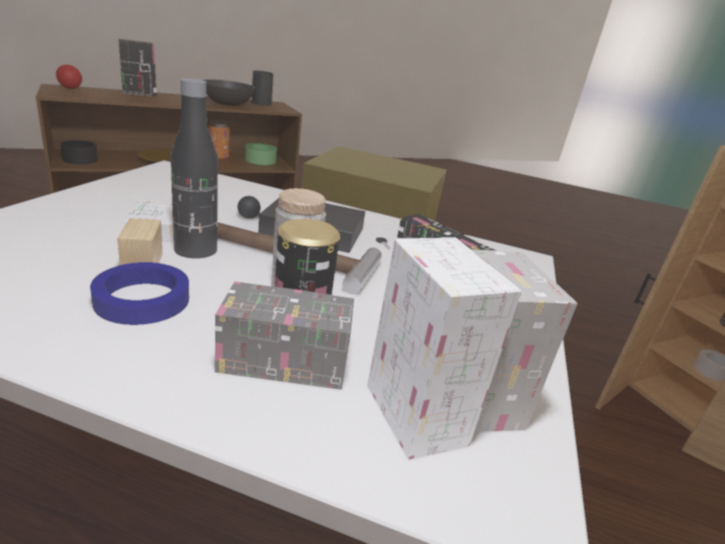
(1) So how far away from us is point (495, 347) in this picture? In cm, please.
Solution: 37.9 centimetres.
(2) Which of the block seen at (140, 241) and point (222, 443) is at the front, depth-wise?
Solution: Point (222, 443).
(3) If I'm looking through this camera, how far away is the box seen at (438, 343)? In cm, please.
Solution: 35.4 centimetres.
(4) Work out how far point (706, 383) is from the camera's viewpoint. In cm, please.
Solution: 159.2 centimetres.
